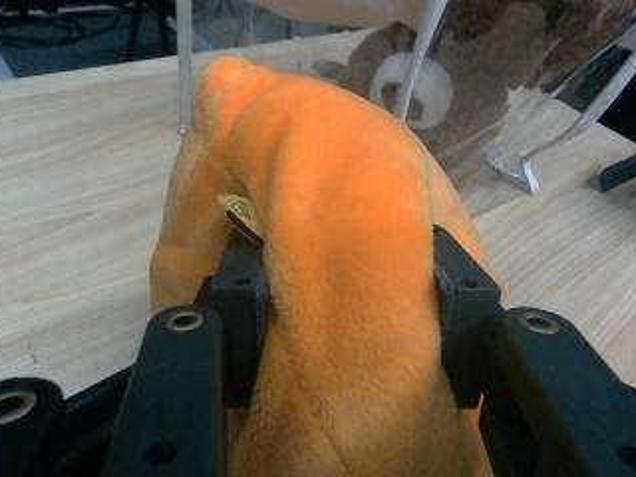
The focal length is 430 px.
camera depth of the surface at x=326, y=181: 90 mm.
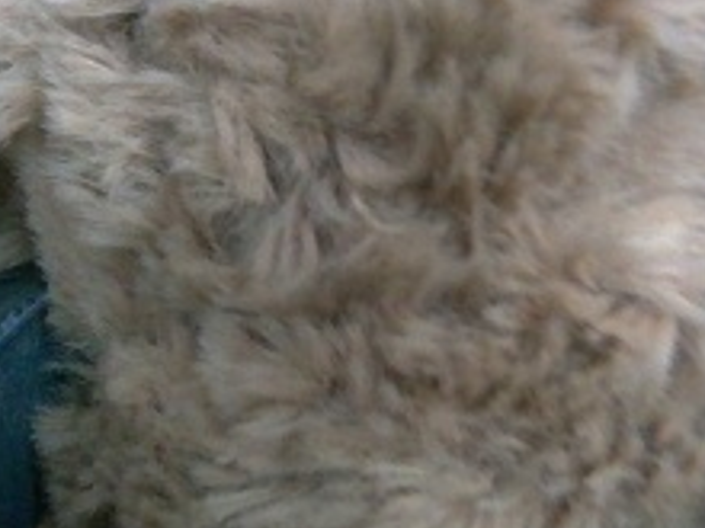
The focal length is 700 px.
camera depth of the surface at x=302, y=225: 67 mm.
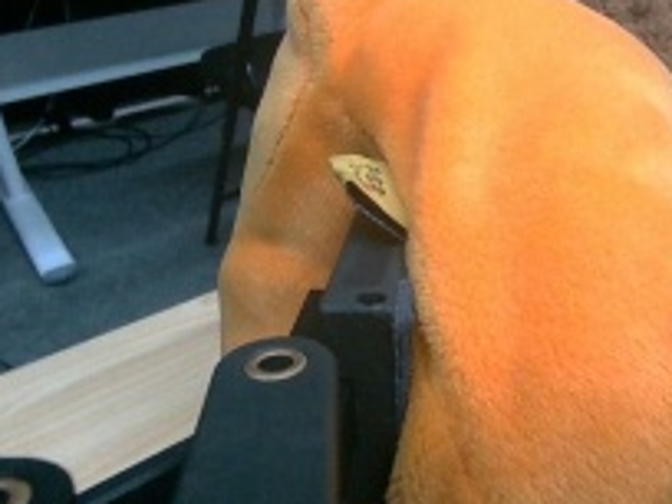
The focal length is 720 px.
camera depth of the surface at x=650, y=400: 71 mm.
